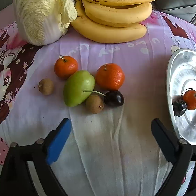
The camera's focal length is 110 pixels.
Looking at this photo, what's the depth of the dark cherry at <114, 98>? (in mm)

138 mm.

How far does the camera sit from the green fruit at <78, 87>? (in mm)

127 mm.

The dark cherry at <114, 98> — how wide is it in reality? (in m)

0.027 m.

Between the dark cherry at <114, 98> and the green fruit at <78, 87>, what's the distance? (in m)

0.048 m.

